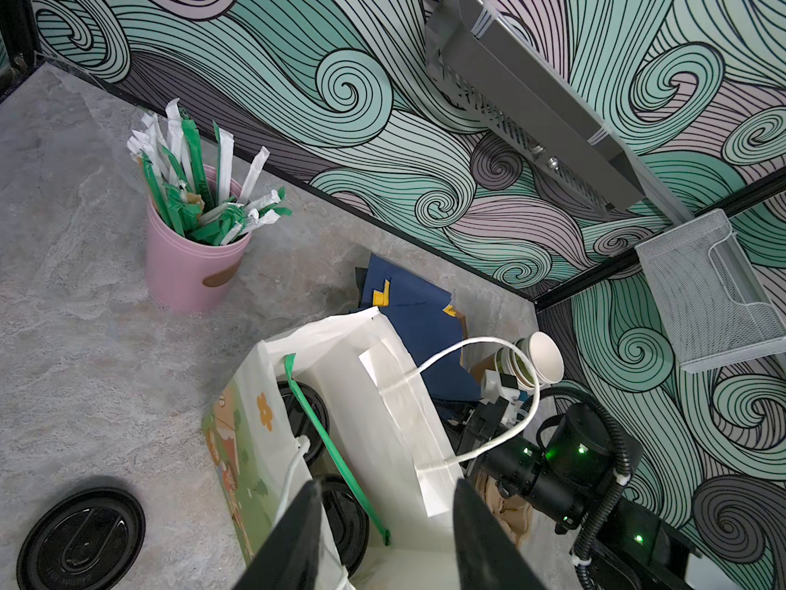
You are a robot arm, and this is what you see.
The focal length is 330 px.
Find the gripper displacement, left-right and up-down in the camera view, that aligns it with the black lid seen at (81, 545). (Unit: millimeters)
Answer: Left 276 mm; down 231 mm
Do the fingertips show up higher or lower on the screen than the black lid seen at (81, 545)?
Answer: Higher
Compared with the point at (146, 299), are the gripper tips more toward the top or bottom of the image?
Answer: Bottom
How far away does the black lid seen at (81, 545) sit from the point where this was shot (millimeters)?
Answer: 300 mm
